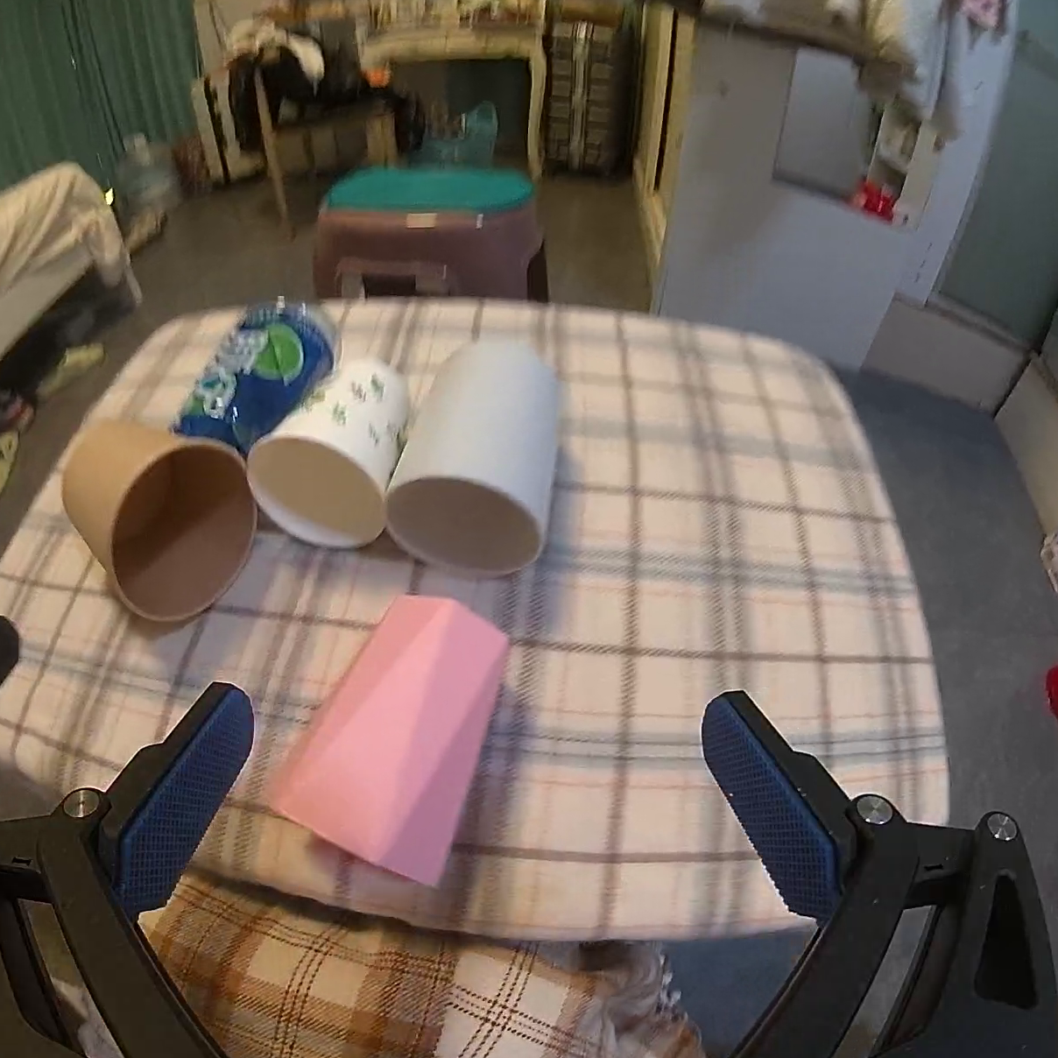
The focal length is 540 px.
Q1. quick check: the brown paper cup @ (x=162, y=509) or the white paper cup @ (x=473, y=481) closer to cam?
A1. The white paper cup

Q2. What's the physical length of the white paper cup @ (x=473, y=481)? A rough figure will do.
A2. Approximately 11 centimetres

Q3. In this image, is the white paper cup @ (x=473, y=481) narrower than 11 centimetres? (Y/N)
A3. Y

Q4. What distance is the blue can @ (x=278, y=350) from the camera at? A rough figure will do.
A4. Approximately 27 centimetres

